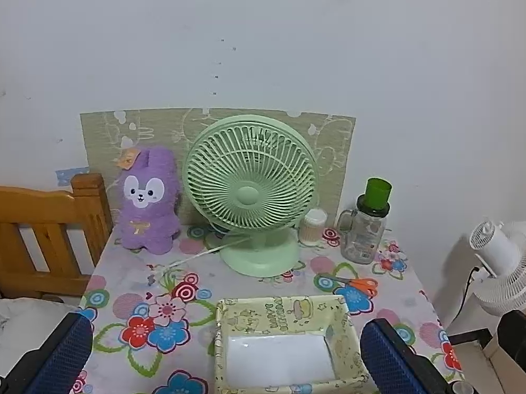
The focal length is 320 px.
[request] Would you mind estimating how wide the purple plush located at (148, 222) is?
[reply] Somewhere near 0.110 metres.
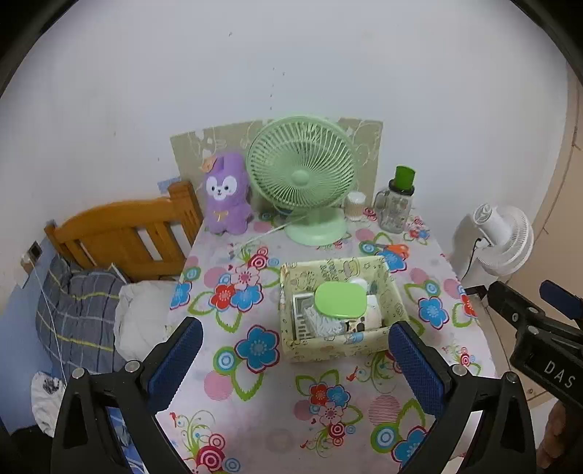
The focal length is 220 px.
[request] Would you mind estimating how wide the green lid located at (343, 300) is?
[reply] Somewhere near 0.093 metres.
